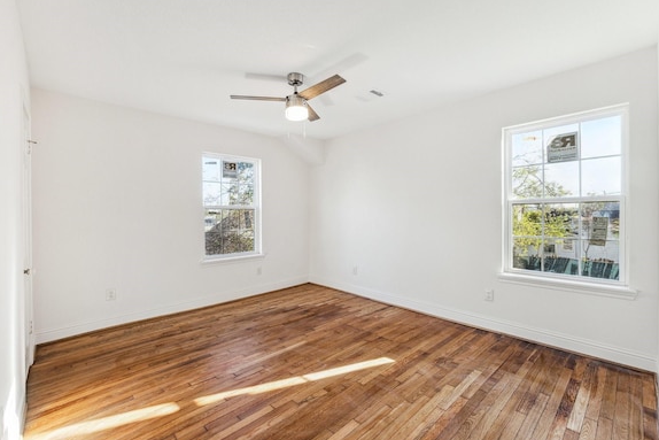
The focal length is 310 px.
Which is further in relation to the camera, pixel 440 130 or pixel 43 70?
pixel 440 130

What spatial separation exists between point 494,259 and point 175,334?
139 inches

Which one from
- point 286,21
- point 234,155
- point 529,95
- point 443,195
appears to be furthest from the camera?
point 234,155

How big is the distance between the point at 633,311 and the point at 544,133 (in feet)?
5.73

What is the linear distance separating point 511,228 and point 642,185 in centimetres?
104

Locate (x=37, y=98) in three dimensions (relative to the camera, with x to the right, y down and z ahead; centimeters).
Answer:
(-289, -120, 303)

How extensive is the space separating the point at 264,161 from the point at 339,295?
7.96 ft

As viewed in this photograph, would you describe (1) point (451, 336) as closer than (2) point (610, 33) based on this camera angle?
No

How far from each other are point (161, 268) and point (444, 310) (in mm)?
3560

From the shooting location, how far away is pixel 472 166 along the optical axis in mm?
3514

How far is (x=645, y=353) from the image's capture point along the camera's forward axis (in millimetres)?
2514

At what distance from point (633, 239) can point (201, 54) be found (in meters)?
3.81

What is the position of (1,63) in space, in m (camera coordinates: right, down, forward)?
(-1.61, -0.76, 1.50)

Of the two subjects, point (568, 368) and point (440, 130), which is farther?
point (440, 130)

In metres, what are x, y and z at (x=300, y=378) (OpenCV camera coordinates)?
(-0.23, 1.25, 2.42)

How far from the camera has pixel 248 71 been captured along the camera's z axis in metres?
2.73

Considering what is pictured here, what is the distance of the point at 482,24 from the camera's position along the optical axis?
213 centimetres

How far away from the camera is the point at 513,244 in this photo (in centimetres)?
330

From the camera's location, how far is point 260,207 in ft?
16.1

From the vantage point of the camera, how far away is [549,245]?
122 inches

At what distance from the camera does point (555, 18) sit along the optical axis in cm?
208

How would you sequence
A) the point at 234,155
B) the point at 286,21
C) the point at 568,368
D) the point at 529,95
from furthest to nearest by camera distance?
the point at 234,155, the point at 529,95, the point at 568,368, the point at 286,21

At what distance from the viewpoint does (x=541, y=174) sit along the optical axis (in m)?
3.13
